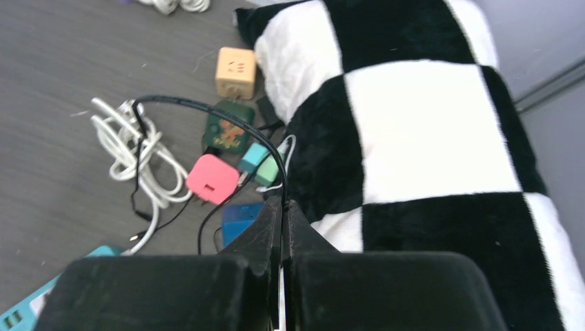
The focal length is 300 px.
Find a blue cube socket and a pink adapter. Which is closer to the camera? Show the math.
Blue cube socket: pixel (240, 214), depth ≈ 37.4 cm
Pink adapter: pixel (212, 178), depth ≈ 41.3 cm
Comparison: 37.4 < 41.3
Closer: blue cube socket
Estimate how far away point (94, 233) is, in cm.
39.5
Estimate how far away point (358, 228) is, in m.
0.27
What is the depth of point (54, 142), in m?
0.42
